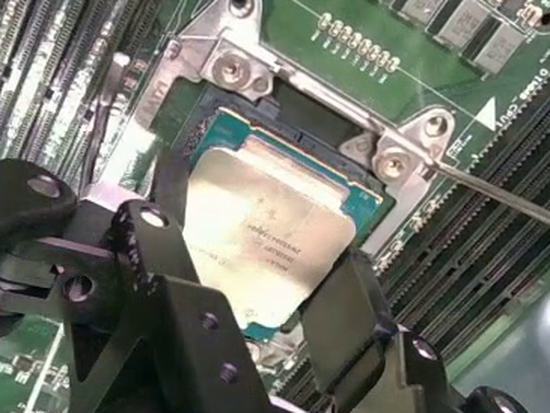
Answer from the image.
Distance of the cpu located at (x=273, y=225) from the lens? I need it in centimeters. 14.3
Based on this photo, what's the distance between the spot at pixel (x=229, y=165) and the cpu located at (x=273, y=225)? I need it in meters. 0.018
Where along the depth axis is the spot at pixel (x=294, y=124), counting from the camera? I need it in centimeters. 15.0
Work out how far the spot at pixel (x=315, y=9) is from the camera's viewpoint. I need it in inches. 5.5
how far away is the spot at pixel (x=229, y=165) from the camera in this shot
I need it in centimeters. 13.7
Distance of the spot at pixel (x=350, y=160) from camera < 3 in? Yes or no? No.
